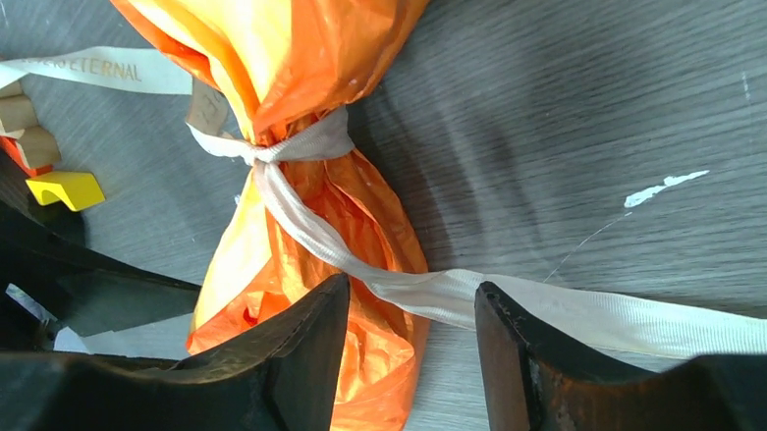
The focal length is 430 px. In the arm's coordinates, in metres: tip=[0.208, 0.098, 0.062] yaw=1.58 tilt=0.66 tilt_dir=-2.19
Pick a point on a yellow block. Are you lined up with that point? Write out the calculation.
Yellow block: pixel (71, 187)
Spot straight below the gripper: (410, 284)
Error right in the picture ≈ -0.349 m
Error up in the picture ≈ -0.049 m, ignoring height (the point only appears above the landing spot because of the viewpoint)
Picture right, in the arm's axes = (cos(yaw), sin(yaw)) = (cos(1.58), sin(1.58)) = (-0.009, 1.000)
Picture up, in the arm's axes = (-sin(yaw), cos(yaw)) = (-1.000, -0.009)
Move = error right × picture right + error up × picture up = -0.349 × (-0.009, 1.000) + (-0.049) × (-1.000, -0.009) = (0.052, -0.349) m
Goal = tip + move = (0.208, 0.098) + (0.052, -0.349) = (0.260, -0.251) m
Distance to move = √(0.052² + (-0.349)²) = 0.353 m
Lined up (within 0.02 m)? 0.353 ≥ 0.02, so no
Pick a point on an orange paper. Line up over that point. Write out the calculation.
Orange paper: pixel (293, 54)
Spot straight below the gripper: (410, 284)
Error right in the picture ≈ -0.028 m
Error up in the picture ≈ 0.075 m
Picture right, in the arm's axes = (cos(yaw), sin(yaw)) = (cos(1.58), sin(1.58)) = (-0.009, 1.000)
Picture up, in the arm's axes = (-sin(yaw), cos(yaw)) = (-1.000, -0.009)
Move = error right × picture right + error up × picture up = -0.028 × (-0.009, 1.000) + 0.075 × (-1.000, -0.009) = (-0.075, -0.029) m
Goal = tip + move = (0.208, 0.098) + (-0.075, -0.029) = (0.133, 0.069) m
Distance to move = √((-0.075)² + (-0.029)²) = 0.080 m
Lined up already (within 0.02 m)? 0.080 ≥ 0.02, so no
